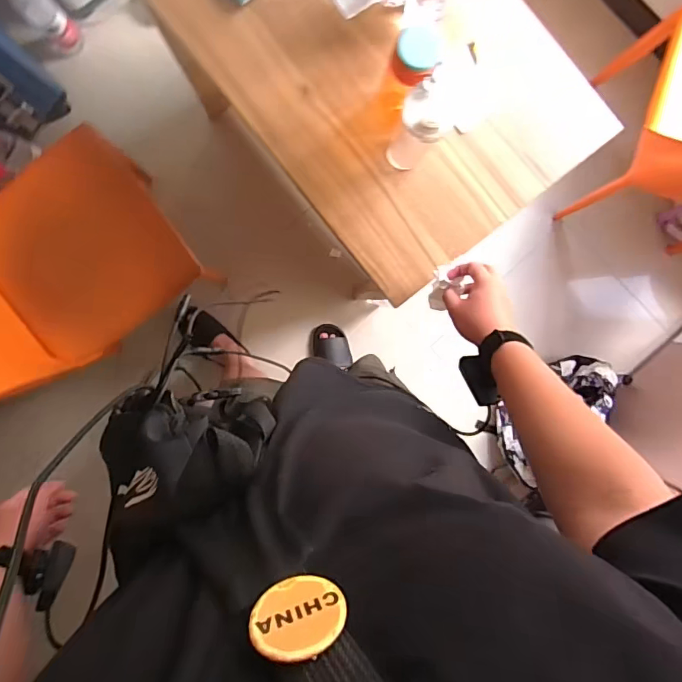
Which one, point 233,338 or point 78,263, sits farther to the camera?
point 233,338

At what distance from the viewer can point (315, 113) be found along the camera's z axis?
743 mm

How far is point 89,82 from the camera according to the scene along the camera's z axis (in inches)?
59.36

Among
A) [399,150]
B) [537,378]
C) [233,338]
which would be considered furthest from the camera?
[233,338]

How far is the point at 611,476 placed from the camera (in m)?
0.43

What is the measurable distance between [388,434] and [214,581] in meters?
0.20

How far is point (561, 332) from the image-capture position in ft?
5.46

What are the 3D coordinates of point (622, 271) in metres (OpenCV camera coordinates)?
(1.110, -0.287, 1.881)

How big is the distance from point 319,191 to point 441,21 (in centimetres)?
33.0

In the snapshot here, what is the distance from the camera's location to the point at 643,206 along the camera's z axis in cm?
168.7

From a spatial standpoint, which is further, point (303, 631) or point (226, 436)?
point (226, 436)

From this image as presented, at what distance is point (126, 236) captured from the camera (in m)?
1.10

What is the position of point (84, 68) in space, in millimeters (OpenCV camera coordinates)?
(-874, -931, 1467)

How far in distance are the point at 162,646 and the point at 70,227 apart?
3.516 ft

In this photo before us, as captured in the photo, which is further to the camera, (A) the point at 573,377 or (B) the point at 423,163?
(A) the point at 573,377

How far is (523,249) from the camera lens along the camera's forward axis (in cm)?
161.3

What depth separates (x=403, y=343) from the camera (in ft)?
5.03

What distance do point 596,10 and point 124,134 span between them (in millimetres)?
1694

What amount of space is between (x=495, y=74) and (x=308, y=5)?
0.33m

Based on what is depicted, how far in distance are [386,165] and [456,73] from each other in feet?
0.63

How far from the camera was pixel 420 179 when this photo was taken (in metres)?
0.77

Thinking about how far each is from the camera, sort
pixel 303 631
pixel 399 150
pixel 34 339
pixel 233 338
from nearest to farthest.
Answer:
pixel 303 631, pixel 399 150, pixel 34 339, pixel 233 338

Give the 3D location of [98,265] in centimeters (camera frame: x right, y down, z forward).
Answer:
(-59.3, -18.9, 110.0)
